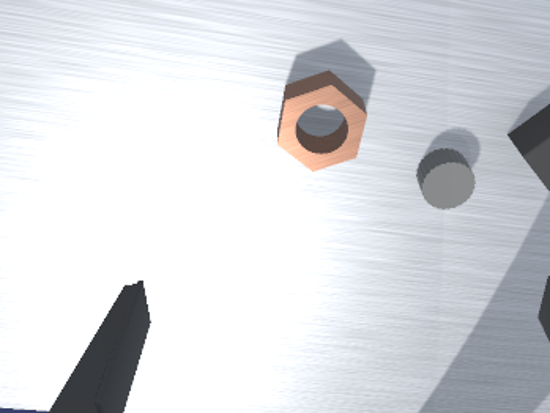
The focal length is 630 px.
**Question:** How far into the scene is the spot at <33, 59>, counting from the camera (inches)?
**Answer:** 11.9

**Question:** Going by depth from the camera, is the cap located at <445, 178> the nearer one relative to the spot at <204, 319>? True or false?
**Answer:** True.

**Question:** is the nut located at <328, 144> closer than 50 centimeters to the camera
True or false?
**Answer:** True.

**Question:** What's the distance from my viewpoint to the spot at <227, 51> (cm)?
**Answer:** 29.7

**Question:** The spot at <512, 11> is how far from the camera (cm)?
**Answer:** 28.5

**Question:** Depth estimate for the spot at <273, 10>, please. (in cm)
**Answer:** 28.7

